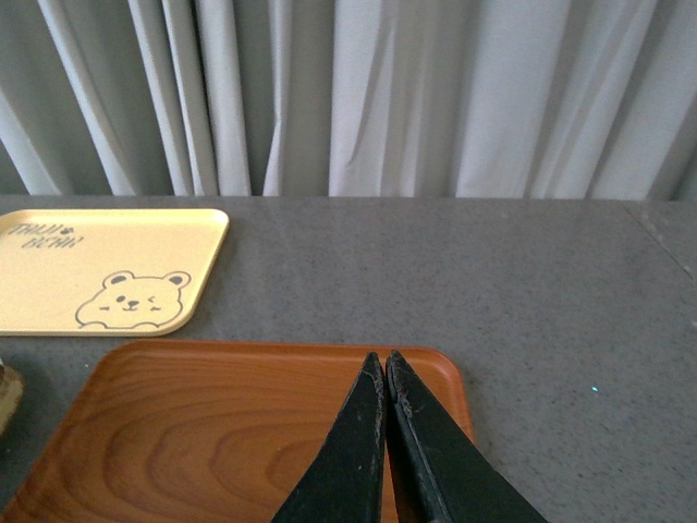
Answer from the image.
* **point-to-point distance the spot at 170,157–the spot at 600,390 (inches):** 22.4
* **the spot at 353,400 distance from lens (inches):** 3.2
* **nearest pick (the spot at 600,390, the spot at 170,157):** spot at 600,390
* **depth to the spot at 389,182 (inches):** 24.1
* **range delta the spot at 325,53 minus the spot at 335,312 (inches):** 3.8
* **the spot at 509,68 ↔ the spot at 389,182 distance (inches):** 8.0
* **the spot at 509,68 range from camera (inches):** 19.8
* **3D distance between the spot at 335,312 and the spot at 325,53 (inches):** 12.7
